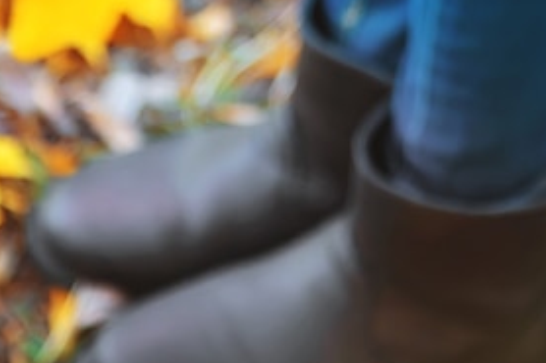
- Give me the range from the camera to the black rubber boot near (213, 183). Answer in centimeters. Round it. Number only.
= 108
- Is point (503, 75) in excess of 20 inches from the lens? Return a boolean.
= true
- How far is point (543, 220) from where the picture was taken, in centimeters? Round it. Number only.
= 92
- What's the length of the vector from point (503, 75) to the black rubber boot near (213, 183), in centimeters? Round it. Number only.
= 24
